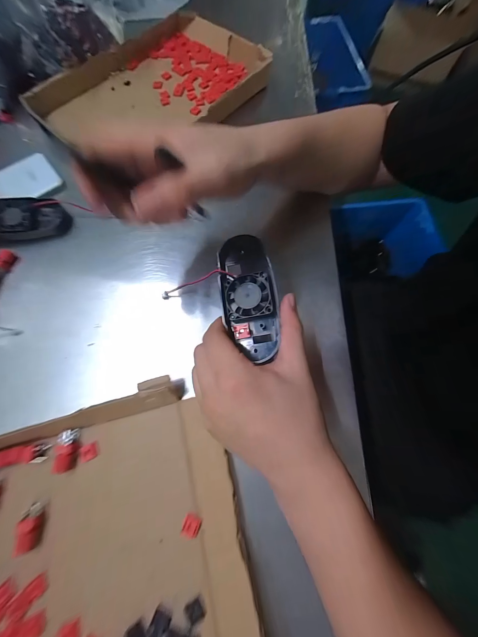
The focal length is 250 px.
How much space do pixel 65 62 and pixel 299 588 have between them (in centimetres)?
80.1

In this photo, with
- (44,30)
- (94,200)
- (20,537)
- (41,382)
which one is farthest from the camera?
(44,30)

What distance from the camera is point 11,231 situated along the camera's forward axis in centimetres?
29.6

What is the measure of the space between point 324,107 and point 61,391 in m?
1.533

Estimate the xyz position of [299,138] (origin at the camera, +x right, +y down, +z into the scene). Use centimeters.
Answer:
(5.4, -16.1, 21.5)

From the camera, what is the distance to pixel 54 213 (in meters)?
0.312

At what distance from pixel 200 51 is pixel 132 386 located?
56.9cm

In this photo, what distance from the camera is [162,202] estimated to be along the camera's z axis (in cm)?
14.6

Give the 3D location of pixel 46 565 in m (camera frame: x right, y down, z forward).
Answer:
(-0.161, 0.207, 0.211)

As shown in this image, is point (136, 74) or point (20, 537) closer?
point (20, 537)

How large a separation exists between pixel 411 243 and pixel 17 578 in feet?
4.063

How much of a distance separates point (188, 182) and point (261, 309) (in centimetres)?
11.1

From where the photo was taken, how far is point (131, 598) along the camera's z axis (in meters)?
0.204

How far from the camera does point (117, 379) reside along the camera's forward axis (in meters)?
0.334

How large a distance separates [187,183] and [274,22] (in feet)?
5.730

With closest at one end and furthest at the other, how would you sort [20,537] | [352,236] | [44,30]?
1. [20,537]
2. [44,30]
3. [352,236]

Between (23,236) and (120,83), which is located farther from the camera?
(120,83)

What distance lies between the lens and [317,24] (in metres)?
1.394

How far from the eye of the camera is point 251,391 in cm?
17.0

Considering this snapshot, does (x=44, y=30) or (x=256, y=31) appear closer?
(x=44, y=30)

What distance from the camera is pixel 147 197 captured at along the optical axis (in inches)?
5.55

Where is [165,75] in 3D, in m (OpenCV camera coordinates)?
(-0.122, -0.407, 0.397)

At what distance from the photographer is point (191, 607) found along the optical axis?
19.8cm
